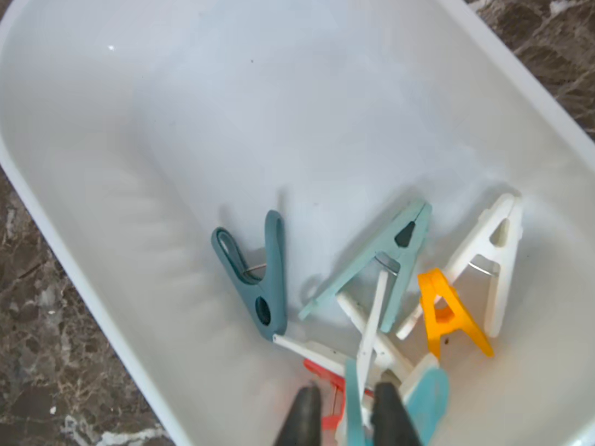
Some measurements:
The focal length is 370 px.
In an unaltered print of this photo, which half, left or right, should you tell a friend to check for the orange clothespin near (447, 320)?

right

I want a half-size crop that includes the orange clothespin near (447, 320). Which half do I discard, left or right?

left

